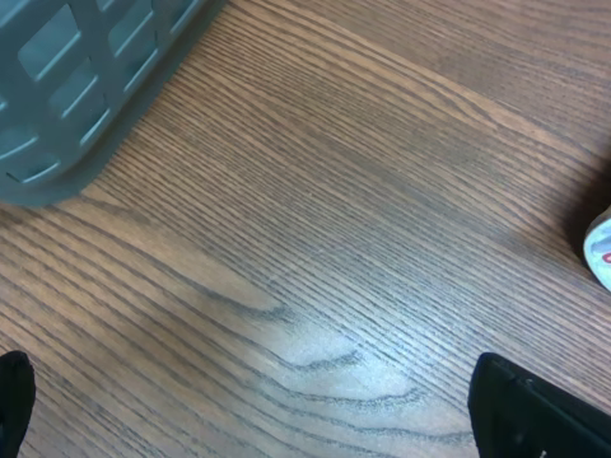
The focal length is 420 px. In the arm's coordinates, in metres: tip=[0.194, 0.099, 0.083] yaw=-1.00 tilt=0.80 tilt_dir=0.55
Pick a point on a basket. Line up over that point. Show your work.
Basket: pixel (10, 90)
Where the gripper would land: (239, 376)
Gap right in the picture ≈ -0.068 m
Gap up in the picture ≈ 0.078 m
Picture right, in the arm's axes = (cos(yaw), sin(yaw)) = (cos(-1.00), sin(-1.00)) = (0.540, -0.841)
Picture up, in the arm's axes = (-sin(yaw), cos(yaw)) = (0.841, 0.540)
Move = gap right × picture right + gap up × picture up = -0.068 × (0.540, -0.841) + 0.078 × (0.841, 0.540) = (0.029, 0.099) m
New position = tip + move = (0.194, 0.099) + (0.029, 0.099) = (0.223, 0.198) m
Distance to move = √(0.029² + 0.099²) = 0.103 m
Lined up to begin with (within 0.02 m)? 0.103 ≥ 0.02, so no
